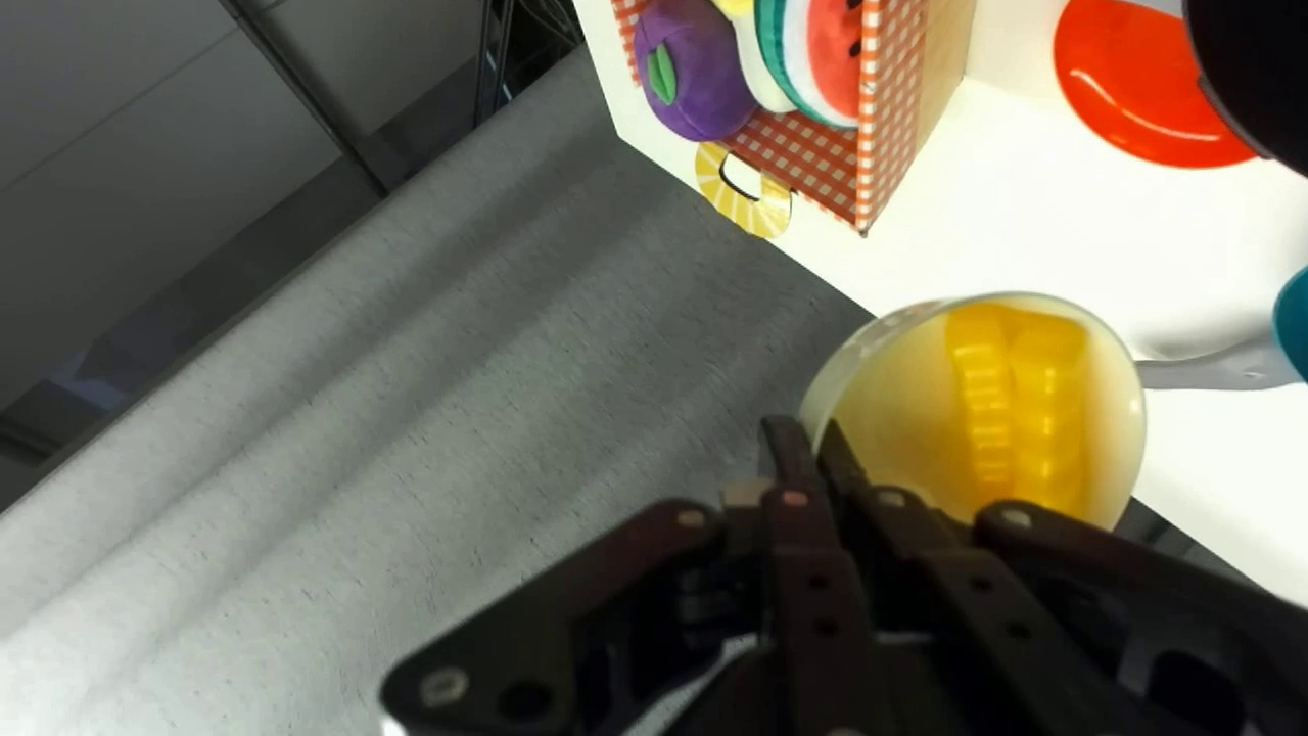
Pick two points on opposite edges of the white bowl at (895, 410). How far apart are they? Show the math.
Actual span ≈ 7.4 cm
Edge pixels: (803, 401), (1146, 414)
Apparent span = √((1146 - 803)² + (414 - 401)²) = 343 px
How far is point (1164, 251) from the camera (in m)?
0.378
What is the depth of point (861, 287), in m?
0.639
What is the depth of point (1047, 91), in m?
0.364
